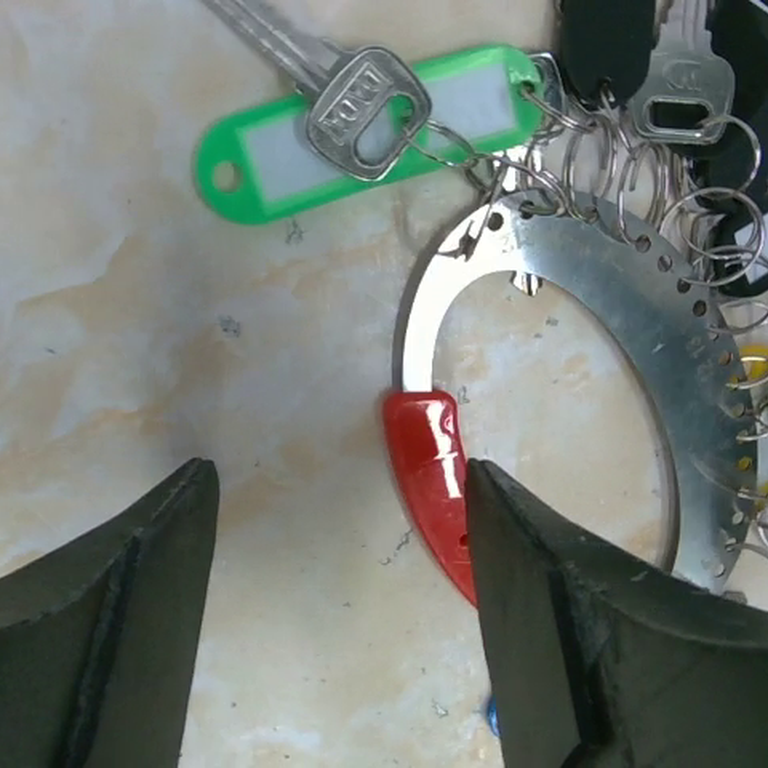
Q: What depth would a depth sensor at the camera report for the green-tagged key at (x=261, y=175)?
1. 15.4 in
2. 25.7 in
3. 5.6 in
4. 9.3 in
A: 3.
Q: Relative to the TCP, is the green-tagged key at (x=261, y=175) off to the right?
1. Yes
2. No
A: 2.
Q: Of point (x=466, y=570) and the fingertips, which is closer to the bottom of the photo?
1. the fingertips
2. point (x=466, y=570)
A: 2.
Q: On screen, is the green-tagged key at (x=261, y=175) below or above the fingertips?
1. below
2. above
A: 2.
